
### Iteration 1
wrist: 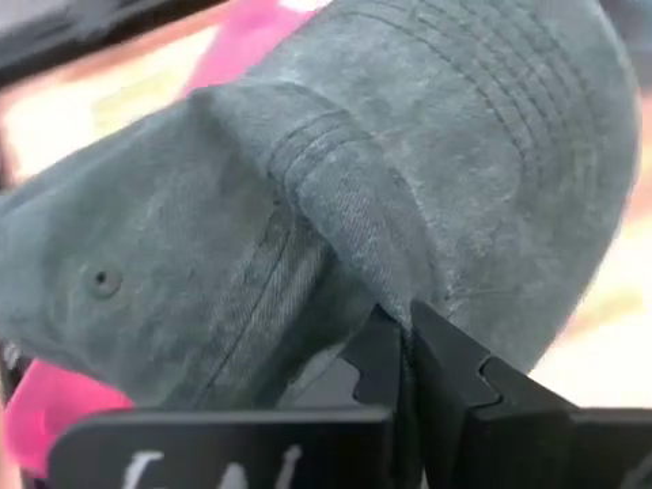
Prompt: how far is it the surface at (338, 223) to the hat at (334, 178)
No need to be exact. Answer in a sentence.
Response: The real-world distance between the surface at (338, 223) and the hat at (334, 178) is approximately 0.01 m.

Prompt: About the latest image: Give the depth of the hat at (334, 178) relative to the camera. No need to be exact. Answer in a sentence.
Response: The estimated depth of the hat at (334, 178) from the camera is 0.10 m.

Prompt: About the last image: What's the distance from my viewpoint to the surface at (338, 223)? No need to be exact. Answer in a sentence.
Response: The estimated depth of the surface at (338, 223) from the camera is 0.10 m.


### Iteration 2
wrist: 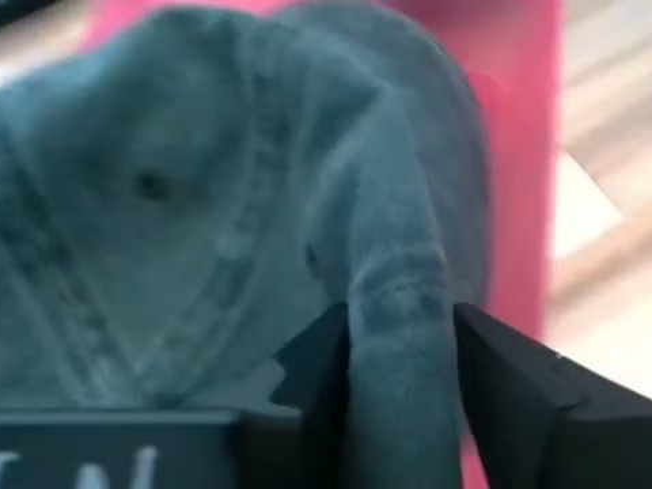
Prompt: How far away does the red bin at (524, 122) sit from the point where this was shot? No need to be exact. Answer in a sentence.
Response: The distance between the camera and the red bin at (524, 122) comes out to 0.22 m.

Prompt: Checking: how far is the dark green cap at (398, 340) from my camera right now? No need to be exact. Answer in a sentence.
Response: The camera sees the dark green cap at (398, 340) at a depth of 0.08 m.

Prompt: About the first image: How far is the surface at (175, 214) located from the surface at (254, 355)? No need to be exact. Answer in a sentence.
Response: The estimated distance from the surface at (254, 355) to the surface at (175, 214) is 0.04 m.

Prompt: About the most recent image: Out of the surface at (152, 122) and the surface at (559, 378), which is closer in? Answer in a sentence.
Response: Out of the surface at (152, 122) and the surface at (559, 378), closest to the camera is the surface at (559, 378).

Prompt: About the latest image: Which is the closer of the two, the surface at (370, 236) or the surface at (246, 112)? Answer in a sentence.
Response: Between the surface at (370, 236) and the surface at (246, 112), the one closer to the camera is the surface at (370, 236).

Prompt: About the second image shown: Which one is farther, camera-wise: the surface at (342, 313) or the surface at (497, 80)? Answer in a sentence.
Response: When the surface at (342, 313) and the surface at (497, 80) are compared by camera distance, the farther is the surface at (497, 80).

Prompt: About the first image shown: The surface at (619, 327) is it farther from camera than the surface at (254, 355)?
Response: yes

